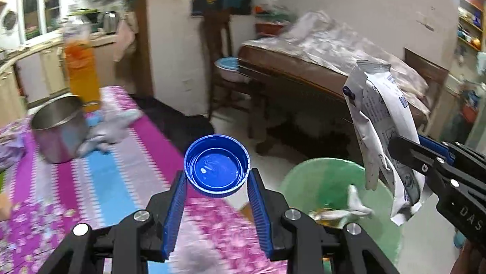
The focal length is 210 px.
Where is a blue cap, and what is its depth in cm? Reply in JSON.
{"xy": [216, 162], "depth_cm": 13.2}
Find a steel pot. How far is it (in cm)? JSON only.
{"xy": [59, 127], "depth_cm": 30.6}
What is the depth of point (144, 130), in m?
0.45
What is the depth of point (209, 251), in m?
0.23
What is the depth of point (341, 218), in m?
0.33
